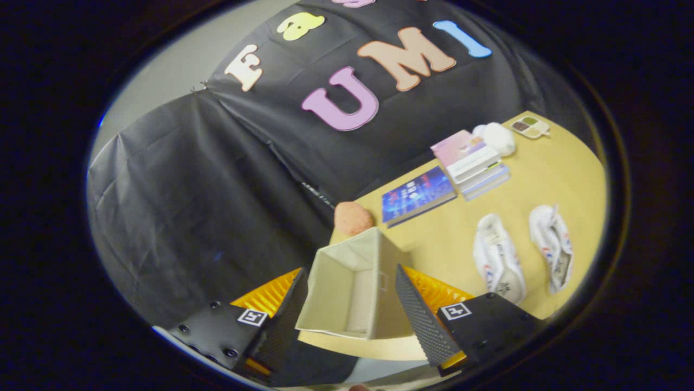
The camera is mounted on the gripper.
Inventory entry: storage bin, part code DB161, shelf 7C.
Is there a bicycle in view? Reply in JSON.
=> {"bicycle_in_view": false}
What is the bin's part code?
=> The bin's part code is DB161.
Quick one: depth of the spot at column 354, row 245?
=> 0.424 m
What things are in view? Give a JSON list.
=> ["beige bin", "white shoes", "blue book", "stack of books", "pinkish-orange round object", "white rounded object", "small palette-like item", "table", "black cloth backdrop", "colorful letters", "gripper fingers"]
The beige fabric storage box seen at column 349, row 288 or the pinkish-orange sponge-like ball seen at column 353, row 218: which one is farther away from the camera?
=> the pinkish-orange sponge-like ball
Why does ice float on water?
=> Ice floats because it is less dense than liquid water.
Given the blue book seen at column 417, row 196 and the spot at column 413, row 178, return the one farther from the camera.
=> the spot at column 413, row 178
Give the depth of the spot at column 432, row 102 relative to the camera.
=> 0.609 m
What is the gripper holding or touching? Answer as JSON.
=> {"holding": null, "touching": "possibly the beige bin between its fingers, but contact is unclear"}
